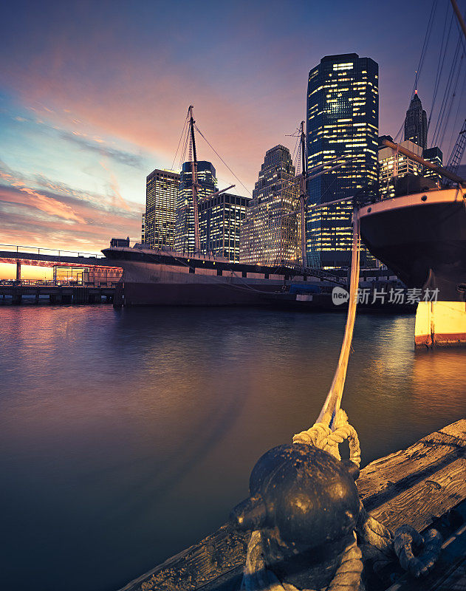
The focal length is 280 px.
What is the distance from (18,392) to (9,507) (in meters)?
4.75

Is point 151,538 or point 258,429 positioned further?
point 258,429

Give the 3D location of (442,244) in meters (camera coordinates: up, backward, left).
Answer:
(2.53, -13.84, -10.33)

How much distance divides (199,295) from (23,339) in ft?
69.7

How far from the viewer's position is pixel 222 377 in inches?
335

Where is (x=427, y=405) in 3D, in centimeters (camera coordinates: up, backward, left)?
(-253, -643, -444)

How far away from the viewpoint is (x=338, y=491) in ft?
4.59

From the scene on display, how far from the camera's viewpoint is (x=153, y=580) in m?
1.85

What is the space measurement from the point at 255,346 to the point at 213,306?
23.4 meters

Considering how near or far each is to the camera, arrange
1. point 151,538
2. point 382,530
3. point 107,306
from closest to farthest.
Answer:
point 382,530 → point 151,538 → point 107,306

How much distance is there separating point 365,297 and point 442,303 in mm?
21898

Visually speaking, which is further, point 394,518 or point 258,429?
point 258,429

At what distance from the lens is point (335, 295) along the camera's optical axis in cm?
3616

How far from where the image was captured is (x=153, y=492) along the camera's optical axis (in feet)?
11.4

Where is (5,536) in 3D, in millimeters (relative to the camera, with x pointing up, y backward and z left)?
(-2383, -2775, 2248)

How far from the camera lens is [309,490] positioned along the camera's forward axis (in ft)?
4.46

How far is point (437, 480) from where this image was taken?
2.80 m

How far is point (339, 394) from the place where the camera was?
3.93 m

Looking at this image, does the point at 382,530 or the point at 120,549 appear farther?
the point at 120,549

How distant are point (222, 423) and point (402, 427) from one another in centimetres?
341

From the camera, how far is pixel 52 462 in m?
4.03

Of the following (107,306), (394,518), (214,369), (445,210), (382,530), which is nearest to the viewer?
(382,530)

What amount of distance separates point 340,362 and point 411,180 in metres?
15.3
